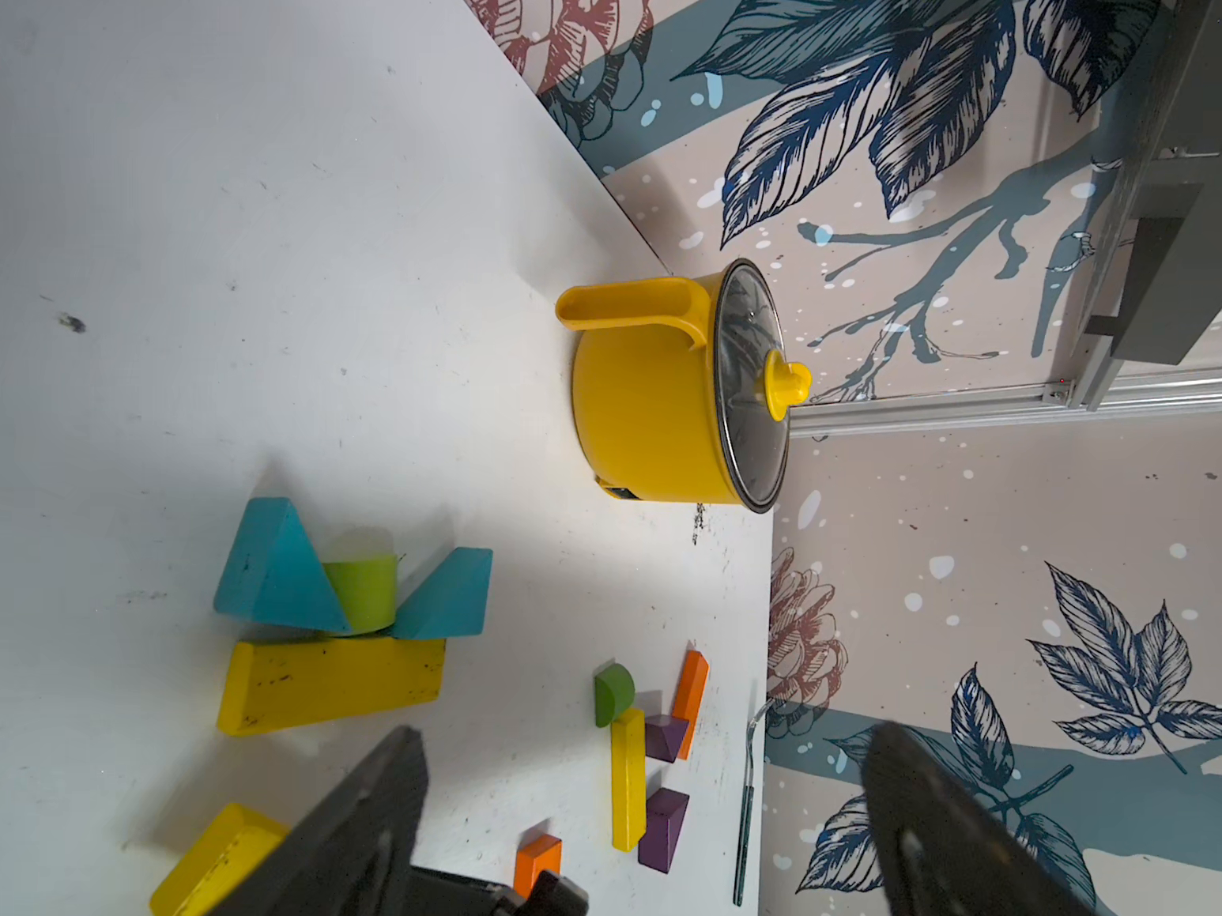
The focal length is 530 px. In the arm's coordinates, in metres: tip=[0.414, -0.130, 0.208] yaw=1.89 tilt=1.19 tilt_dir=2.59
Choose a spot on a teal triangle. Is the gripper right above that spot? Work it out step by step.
Teal triangle: at (274, 585)
Going straight down, the gripper lands at: (152, 650)
Error right in the image ≈ 0.021 m
Error up in the image ≈ 0.021 m
Image right, in the arm's axes = (cos(yaw), sin(yaw)) = (cos(1.89), sin(1.89)) = (-0.314, 0.949)
Image up, in the arm's axes = (-sin(yaw), cos(yaw)) = (-0.949, -0.314)
Move = error right × image right + error up × image up = 0.021 × (-0.314, 0.949) + 0.021 × (-0.949, -0.314) = (-0.027, 0.013) m
New position = tip + move = (0.414, -0.130) + (-0.027, 0.013) = (0.387, -0.117) m
Distance to move = √((-0.027)² + 0.013²) = 0.030 m
Lined up (within 0.02 m)? 0.030 ≥ 0.02, so no
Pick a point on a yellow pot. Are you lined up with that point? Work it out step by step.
Yellow pot: at (685, 384)
Going straight down, the gripper lands at: (152, 650)
Error right in the image ≈ 0.209 m
Error up in the image ≈ 0.127 m
Image right, in the arm's axes = (cos(yaw), sin(yaw)) = (cos(1.89), sin(1.89)) = (-0.314, 0.949)
Image up, in the arm's axes = (-sin(yaw), cos(yaw)) = (-0.949, -0.314)
Move = error right × image right + error up × image up = 0.209 × (-0.314, 0.949) + 0.127 × (-0.949, -0.314) = (-0.186, 0.158) m
New position = tip + move = (0.414, -0.130) + (-0.186, 0.158) = (0.228, 0.028) m
Distance to move = √((-0.186)² + 0.158²) = 0.244 m
Lined up (within 0.02 m)? 0.244 ≥ 0.02, so no
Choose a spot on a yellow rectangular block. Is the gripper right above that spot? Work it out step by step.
Yellow rectangular block: at (627, 729)
Going straight down, the gripper lands at: (152, 650)
Error right in the image ≈ 0.299 m
Error up in the image ≈ -0.101 m
Image right, in the arm's axes = (cos(yaw), sin(yaw)) = (cos(1.89), sin(1.89)) = (-0.314, 0.949)
Image up, in the arm's axes = (-sin(yaw), cos(yaw)) = (-0.949, -0.314)
Move = error right × image right + error up × image up = 0.299 × (-0.314, 0.949) + (-0.101) × (-0.949, -0.314) = (0.002, 0.315) m
New position = tip + move = (0.414, -0.130) + (0.002, 0.315) = (0.416, 0.185) m
Distance to move = √(0.002² + 0.315²) = 0.315 m
Lined up (within 0.02 m)? 0.315 ≥ 0.02, so no
